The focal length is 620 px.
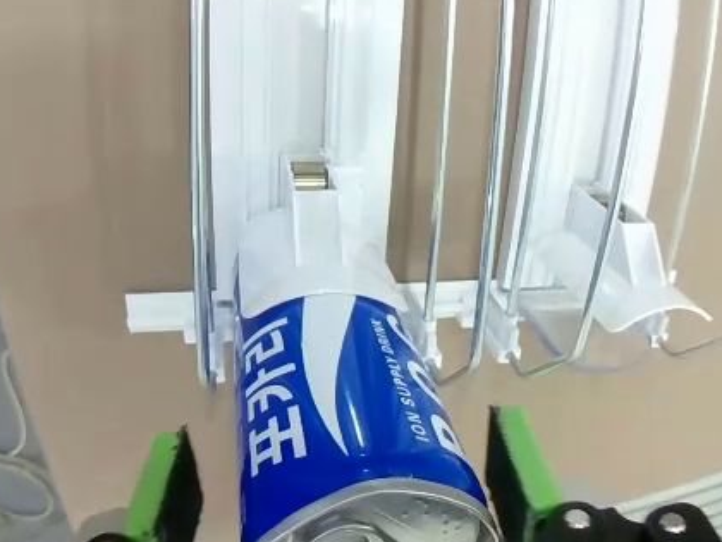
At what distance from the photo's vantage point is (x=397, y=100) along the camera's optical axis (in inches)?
8.59

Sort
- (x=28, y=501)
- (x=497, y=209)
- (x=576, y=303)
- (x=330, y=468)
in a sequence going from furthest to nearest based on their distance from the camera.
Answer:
(x=28, y=501)
(x=576, y=303)
(x=497, y=209)
(x=330, y=468)

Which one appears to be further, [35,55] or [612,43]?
[612,43]

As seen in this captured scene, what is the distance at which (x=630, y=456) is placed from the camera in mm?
339

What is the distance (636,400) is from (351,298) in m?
0.233

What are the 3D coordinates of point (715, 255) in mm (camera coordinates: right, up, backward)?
(182, 8, -284)

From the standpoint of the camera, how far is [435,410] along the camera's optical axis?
129 millimetres

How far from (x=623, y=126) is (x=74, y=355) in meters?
0.247

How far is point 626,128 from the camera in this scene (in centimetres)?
23.2

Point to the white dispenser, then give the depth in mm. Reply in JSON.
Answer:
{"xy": [282, 33], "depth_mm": 197}

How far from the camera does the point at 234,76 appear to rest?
0.658ft

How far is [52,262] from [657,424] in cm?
32.9

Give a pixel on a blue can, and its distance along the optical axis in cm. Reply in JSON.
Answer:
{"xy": [341, 436], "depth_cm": 11.4}

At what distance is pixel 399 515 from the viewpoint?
11.1 cm

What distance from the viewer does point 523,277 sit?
255 mm

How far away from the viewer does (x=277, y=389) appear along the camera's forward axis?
0.133 m

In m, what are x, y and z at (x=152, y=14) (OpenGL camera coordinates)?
(-0.070, 0.087, -0.190)

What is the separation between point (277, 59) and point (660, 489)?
354 mm

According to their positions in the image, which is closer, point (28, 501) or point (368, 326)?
point (368, 326)
